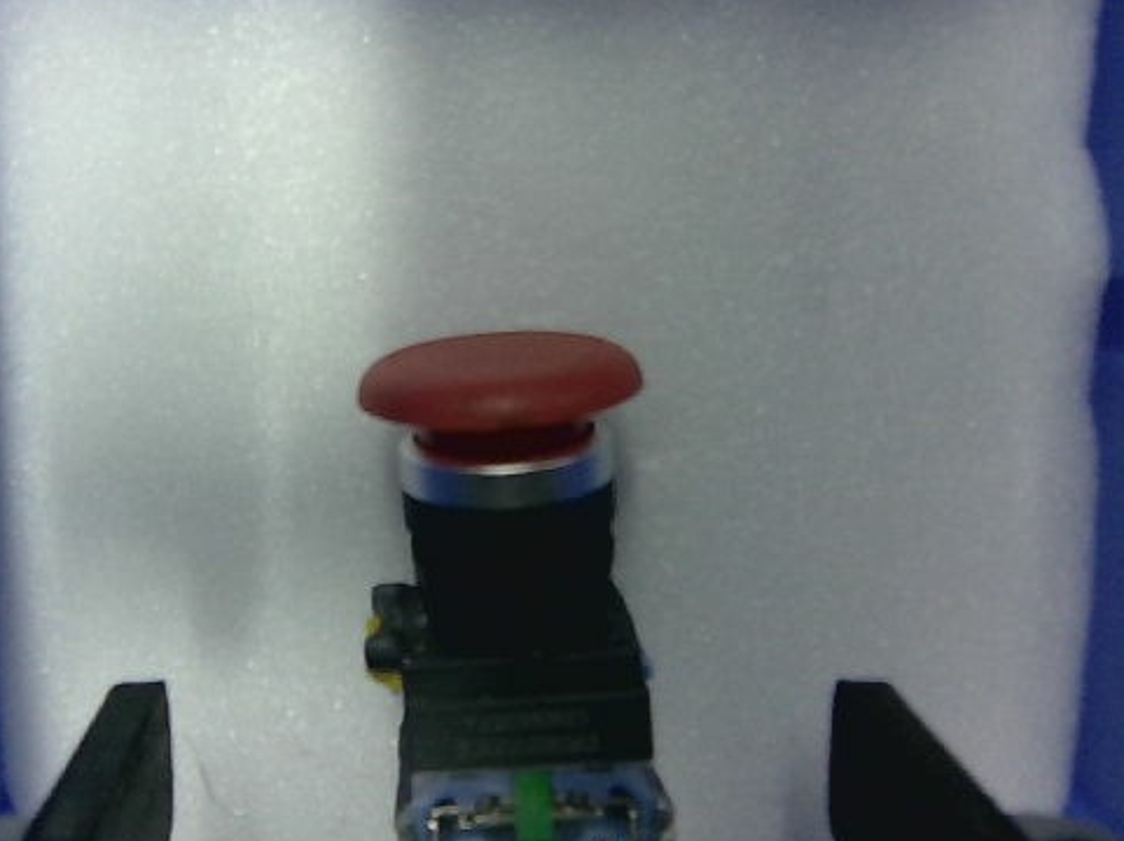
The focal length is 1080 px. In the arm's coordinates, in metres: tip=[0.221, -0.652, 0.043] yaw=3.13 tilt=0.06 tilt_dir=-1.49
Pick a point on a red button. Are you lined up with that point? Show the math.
Red button: at (515, 571)
Where the gripper would land: (510, 703)
Gap right in the picture ≈ 0.001 m
Gap up in the picture ≈ 0.025 m
Picture right, in the arm's axes = (cos(yaw), sin(yaw)) = (cos(3.13), sin(3.13)) = (-1.000, 0.012)
Picture up, in the arm's axes = (-sin(yaw), cos(yaw)) = (-0.012, -1.000)
Move = gap right × picture right + gap up × picture up = 0.001 × (-1.000, 0.012) + 0.025 × (-0.012, -1.000) = (-0.001, -0.025) m
New position = tip + move = (0.221, -0.652) + (-0.001, -0.025) = (0.220, -0.677) m
Distance to move = √((-0.001)² + (-0.025)²) = 0.025 m
Lined up (within 0.02 m)? 0.025 ≥ 0.02, so no
